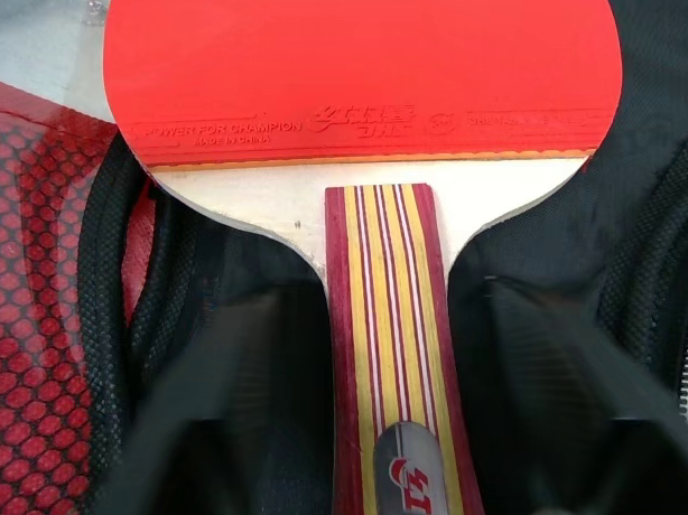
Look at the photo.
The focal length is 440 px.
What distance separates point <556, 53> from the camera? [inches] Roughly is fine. 4 in
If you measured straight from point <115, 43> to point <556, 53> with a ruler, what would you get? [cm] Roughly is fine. 11 cm
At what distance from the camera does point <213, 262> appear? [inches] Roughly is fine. 5 in
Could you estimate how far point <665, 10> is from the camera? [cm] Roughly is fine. 13 cm
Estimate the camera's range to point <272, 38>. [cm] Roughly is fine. 11 cm
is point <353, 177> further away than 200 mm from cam no
